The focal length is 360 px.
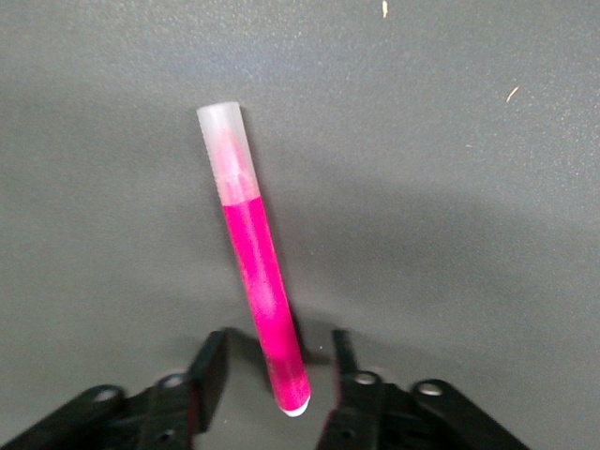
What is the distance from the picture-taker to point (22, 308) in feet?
0.539

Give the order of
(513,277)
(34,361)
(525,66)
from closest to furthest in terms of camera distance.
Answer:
(525,66)
(513,277)
(34,361)

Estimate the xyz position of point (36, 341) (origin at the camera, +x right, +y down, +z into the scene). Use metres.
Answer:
(-0.125, 0.053, 0.169)

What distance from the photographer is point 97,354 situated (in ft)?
0.556

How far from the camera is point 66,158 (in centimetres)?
14.4

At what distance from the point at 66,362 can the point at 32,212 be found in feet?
0.240

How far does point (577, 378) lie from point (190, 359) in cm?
17.5

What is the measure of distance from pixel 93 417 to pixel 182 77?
0.114m

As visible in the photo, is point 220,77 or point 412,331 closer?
point 220,77

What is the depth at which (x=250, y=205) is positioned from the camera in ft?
0.451

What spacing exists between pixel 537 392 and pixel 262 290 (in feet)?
0.443

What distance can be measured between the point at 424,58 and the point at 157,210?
117mm

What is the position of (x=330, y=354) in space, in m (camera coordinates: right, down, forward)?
(0.012, 0.057, 0.164)

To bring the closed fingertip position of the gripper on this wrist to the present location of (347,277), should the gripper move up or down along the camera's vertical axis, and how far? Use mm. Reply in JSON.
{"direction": "up", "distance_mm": 42}

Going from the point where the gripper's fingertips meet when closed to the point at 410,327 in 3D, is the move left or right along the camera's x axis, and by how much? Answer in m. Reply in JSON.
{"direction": "right", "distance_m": 0.057}

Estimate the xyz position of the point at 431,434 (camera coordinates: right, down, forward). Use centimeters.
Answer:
(3.6, 5.8, 10.1)

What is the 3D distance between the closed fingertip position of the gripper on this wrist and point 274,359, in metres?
0.017

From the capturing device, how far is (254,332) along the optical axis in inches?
6.40

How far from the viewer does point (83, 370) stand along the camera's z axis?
0.565 feet

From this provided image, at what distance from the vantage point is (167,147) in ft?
0.465

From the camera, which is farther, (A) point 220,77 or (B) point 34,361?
(B) point 34,361

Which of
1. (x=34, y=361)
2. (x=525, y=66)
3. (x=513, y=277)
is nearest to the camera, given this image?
(x=525, y=66)

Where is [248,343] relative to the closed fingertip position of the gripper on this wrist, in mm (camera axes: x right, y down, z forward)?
(-14, -10, 0)

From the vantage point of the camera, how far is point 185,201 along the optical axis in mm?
147

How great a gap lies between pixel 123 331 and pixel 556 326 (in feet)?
0.630

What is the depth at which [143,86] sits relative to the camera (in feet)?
0.445
